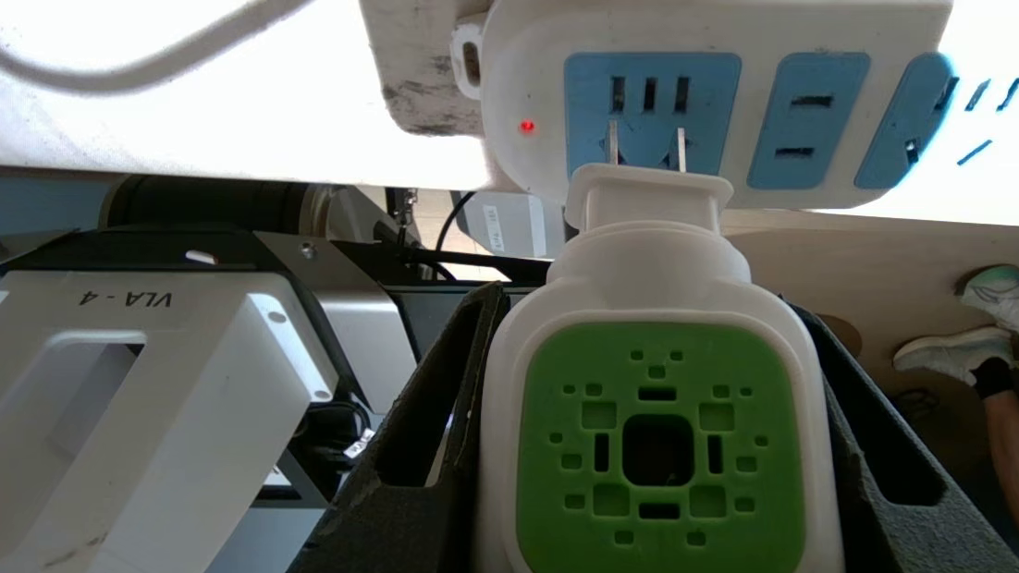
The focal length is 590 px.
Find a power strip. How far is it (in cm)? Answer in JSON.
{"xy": [521, 56], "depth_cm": 13.0}
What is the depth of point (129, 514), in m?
0.314
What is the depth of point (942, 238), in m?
1.376
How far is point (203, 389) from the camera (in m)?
0.358
